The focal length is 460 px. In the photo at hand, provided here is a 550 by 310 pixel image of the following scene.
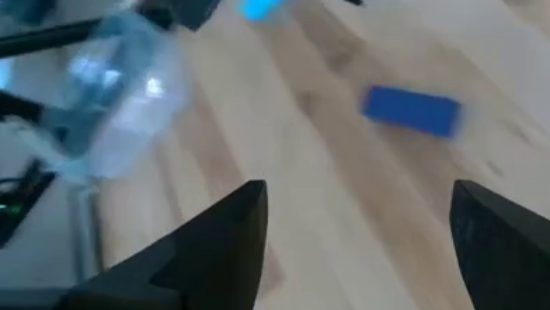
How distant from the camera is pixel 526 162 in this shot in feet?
0.873

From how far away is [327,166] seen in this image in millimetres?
377

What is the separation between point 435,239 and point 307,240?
0.110 meters

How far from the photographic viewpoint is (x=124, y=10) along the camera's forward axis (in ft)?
1.852

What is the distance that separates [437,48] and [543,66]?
8.0cm

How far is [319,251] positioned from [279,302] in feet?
0.177

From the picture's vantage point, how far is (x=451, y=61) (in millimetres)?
319

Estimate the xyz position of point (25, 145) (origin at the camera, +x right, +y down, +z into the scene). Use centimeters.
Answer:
(-33.6, -1.5, 65.4)

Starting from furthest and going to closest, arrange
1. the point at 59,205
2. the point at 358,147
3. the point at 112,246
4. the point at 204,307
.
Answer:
the point at 59,205 > the point at 112,246 > the point at 358,147 > the point at 204,307

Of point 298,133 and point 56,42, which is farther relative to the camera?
point 56,42

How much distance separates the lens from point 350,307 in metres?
0.329

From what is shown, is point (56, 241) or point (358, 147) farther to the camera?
point (56, 241)

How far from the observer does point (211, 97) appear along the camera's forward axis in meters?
0.521

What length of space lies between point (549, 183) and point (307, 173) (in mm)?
189

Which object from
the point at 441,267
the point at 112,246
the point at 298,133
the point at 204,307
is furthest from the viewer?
the point at 112,246

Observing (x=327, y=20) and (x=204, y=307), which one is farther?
(x=327, y=20)

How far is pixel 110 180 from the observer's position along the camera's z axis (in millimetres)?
635

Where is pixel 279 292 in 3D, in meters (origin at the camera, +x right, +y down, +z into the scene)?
(0.005, 0.110, 0.378)

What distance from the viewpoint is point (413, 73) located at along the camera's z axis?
34.0 cm

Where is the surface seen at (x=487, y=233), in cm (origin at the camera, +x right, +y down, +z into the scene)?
(4.1, 1.5, 8.5)

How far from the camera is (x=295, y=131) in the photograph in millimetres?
413

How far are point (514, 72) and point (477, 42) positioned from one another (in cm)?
3.7

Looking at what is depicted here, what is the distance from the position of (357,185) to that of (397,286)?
81 millimetres
